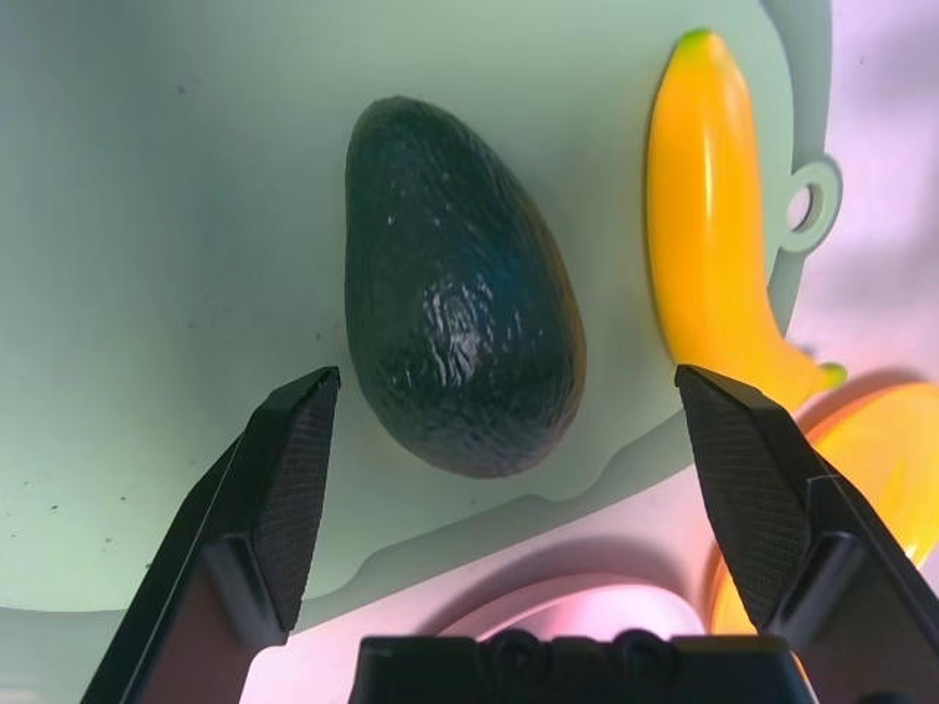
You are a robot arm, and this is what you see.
true width of the avocado: 0.056 metres
longest extent of the avocado: 0.088 metres
